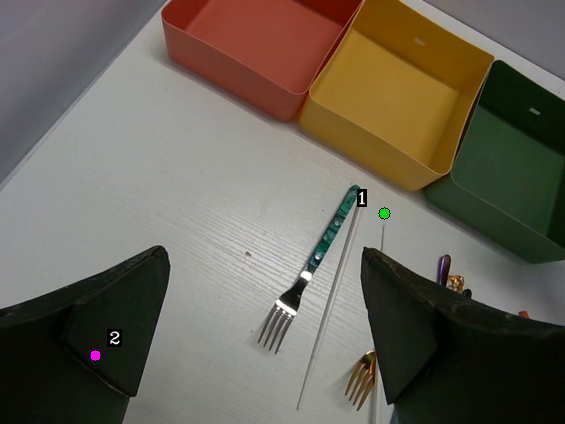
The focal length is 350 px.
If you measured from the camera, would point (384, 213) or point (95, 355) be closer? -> point (95, 355)
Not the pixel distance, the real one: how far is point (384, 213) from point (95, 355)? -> 0.376 meters
